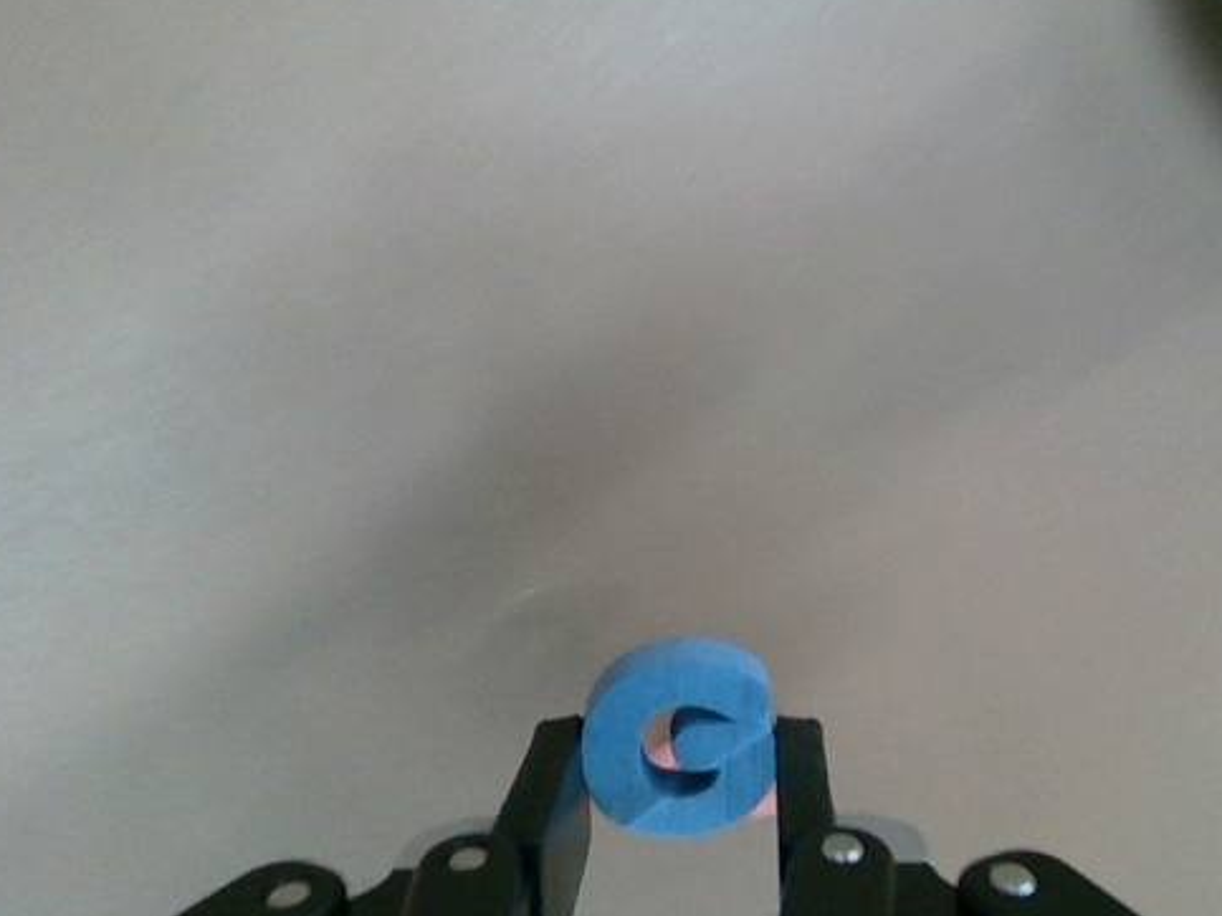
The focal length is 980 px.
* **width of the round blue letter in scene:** 1 in
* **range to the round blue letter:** 6 in
